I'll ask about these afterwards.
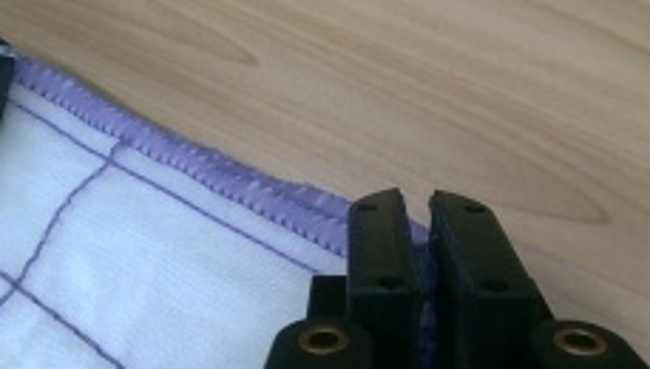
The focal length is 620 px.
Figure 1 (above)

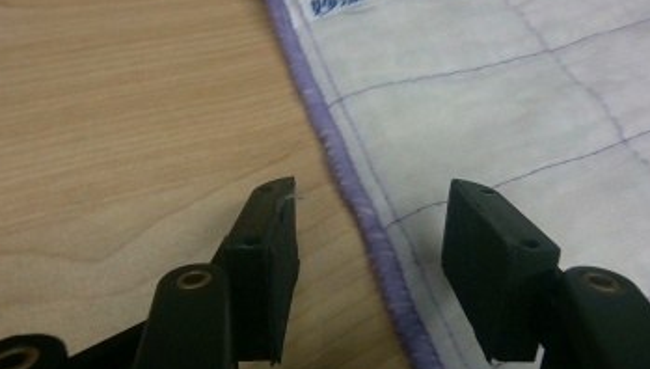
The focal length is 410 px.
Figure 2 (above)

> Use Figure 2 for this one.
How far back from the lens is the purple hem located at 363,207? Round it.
12 cm
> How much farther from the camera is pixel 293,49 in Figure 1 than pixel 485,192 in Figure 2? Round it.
8 cm
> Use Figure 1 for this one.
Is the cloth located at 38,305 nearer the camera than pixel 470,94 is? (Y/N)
Y
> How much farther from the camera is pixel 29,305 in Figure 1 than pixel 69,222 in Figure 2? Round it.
2 cm
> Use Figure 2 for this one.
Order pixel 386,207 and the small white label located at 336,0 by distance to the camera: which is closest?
pixel 386,207
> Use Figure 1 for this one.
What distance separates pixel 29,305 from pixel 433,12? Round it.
12 cm
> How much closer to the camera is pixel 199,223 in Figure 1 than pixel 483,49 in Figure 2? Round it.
2 cm
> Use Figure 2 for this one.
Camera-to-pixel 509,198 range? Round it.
12 cm
